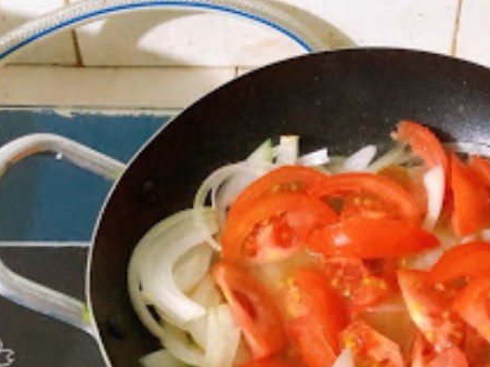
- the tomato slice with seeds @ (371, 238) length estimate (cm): 5.8
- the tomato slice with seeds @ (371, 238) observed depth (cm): 66.5
